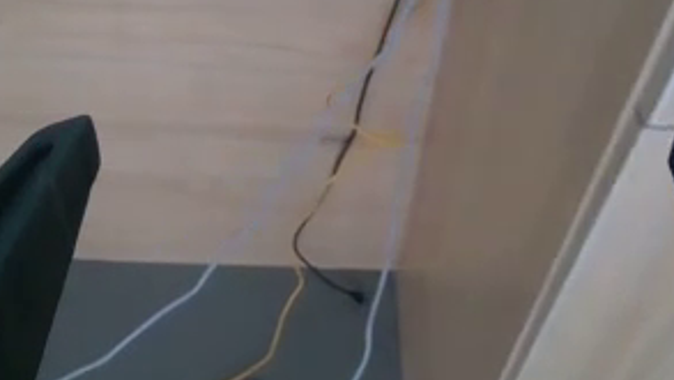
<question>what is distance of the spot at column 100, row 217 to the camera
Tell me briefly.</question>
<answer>1.225 meters, roughly.</answer>
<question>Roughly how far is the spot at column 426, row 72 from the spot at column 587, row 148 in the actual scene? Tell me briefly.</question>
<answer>Somewhere around 0.511 meters.</answer>
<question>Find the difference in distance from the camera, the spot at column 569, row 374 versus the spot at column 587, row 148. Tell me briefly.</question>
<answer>0.092 meters.</answer>
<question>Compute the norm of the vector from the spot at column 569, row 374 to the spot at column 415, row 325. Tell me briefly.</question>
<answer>Best guess: 0.514 meters.</answer>
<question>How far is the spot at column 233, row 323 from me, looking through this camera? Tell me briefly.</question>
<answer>Roughly 1.226 meters.</answer>
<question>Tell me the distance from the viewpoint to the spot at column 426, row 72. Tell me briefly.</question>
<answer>Close to 0.978 meters.</answer>
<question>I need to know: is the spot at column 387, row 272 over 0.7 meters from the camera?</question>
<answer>Yes.</answer>
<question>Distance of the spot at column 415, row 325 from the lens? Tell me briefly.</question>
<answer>Approximately 1.083 meters.</answer>
